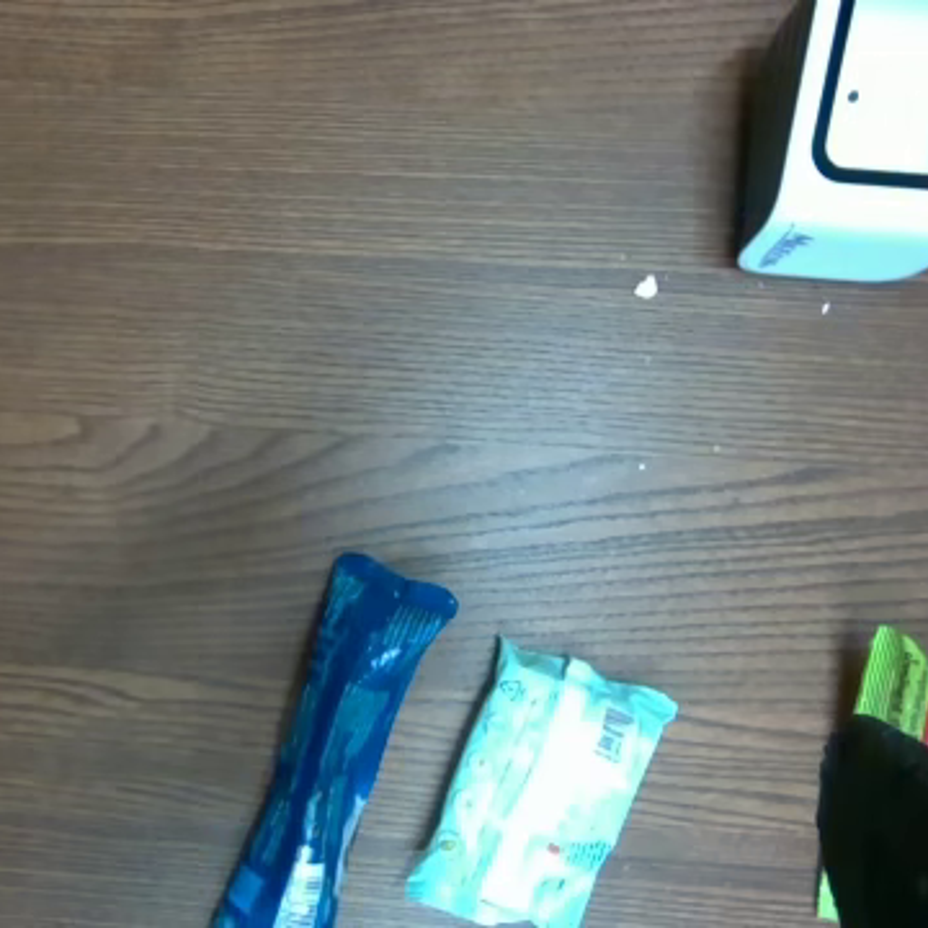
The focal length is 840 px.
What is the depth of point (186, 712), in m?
0.41
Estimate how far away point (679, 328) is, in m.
0.41
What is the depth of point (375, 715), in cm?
37.6
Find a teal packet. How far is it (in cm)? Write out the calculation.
Pixel: (565, 733)
Edge pixels: (459, 765), (620, 828)
Apparent span = √((620 - 459)² + (828 - 765)²) = 173 px
Real span ≈ 7.5 cm
Distance from the camera = focal length · real span / apparent span = 840 · 7.5 / 173 = 36.4 cm
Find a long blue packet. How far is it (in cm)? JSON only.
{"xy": [390, 614], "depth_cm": 37.7}
